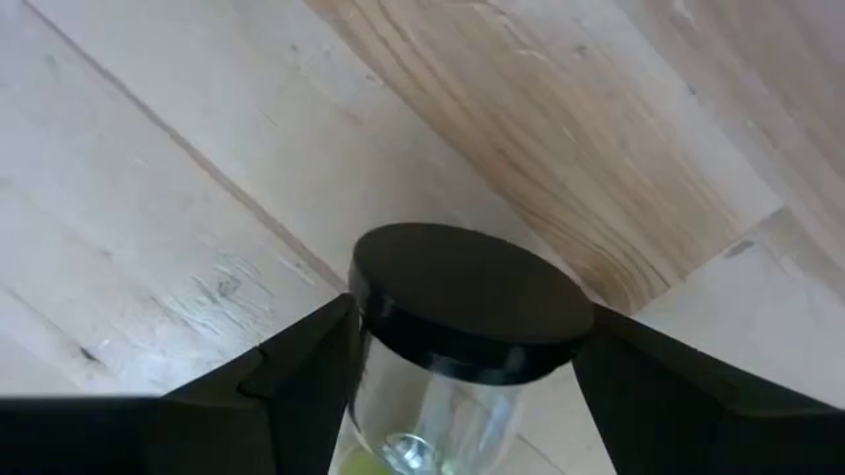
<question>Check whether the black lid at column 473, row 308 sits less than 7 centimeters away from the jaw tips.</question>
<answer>yes</answer>
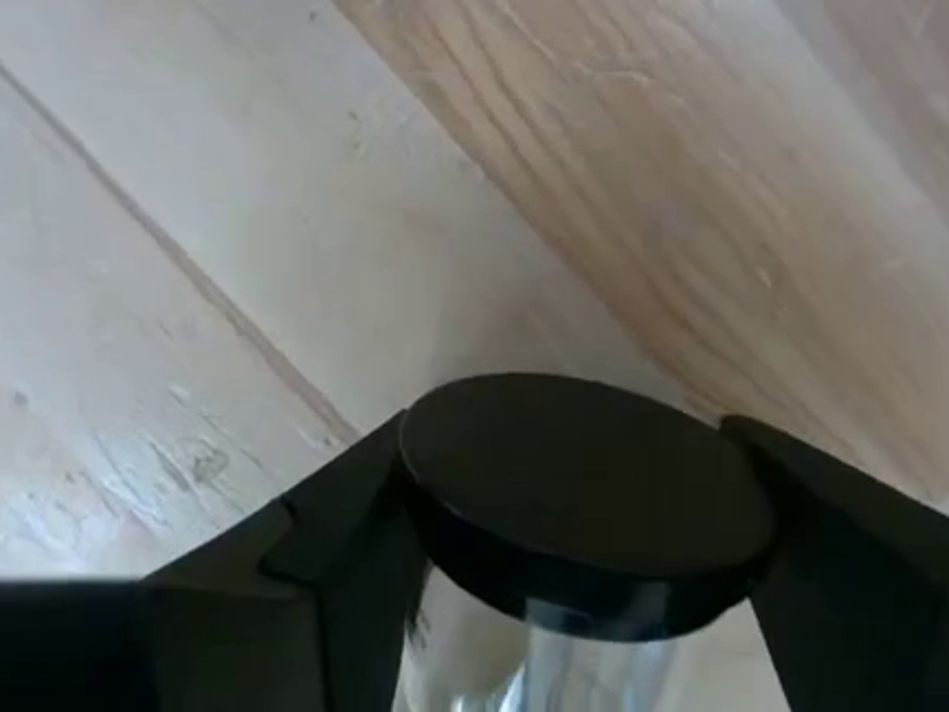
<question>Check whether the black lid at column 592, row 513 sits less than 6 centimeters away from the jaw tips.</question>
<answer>yes</answer>
